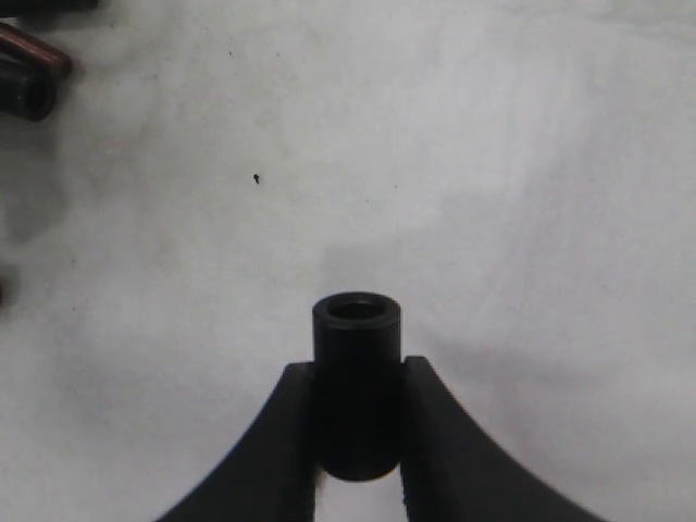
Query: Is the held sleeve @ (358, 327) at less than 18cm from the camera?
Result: yes
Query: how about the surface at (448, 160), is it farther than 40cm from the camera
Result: no
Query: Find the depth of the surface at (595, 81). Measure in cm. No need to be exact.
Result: 18cm
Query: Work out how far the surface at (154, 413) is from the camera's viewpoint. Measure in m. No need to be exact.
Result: 0.19m
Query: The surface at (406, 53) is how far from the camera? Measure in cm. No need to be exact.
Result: 18cm
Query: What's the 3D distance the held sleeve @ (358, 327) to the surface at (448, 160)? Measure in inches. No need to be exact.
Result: 4in
